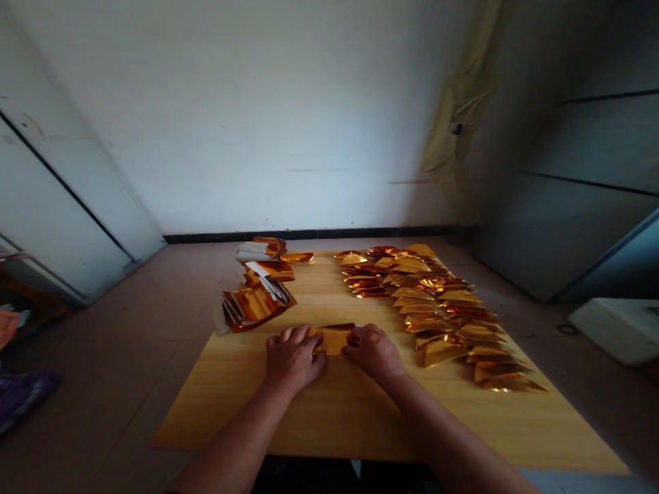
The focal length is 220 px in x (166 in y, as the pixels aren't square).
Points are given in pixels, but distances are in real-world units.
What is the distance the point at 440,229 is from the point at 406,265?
4.562ft

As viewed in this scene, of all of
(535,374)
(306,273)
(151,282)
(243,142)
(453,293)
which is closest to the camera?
(535,374)

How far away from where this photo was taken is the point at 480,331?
45.8 centimetres

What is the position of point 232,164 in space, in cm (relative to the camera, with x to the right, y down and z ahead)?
(-65.1, -73.3, 138.3)

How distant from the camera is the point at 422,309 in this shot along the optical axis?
510mm

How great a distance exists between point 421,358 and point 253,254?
49.2 cm

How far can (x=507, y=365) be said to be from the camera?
1.312 feet

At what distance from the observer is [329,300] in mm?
535

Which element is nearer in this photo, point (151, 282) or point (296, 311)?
point (296, 311)

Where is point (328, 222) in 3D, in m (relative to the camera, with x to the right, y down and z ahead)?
(-0.013, -0.255, 1.679)

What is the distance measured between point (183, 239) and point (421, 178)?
1.99m

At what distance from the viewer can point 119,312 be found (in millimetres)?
1227

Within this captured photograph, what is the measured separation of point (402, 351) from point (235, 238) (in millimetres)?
1843

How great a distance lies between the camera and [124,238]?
1.39 metres

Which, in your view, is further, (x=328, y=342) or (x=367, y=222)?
(x=367, y=222)

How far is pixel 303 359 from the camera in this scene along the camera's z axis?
363mm

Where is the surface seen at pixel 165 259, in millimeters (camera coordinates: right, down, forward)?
(-1386, 136, 1727)

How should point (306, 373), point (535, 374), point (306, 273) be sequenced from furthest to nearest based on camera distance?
point (306, 273) > point (535, 374) > point (306, 373)

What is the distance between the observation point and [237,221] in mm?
1636

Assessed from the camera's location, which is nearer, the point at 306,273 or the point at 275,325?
the point at 275,325

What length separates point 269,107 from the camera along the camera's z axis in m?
1.23

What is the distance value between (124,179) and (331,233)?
1557mm

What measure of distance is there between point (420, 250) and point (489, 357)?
40.5 centimetres
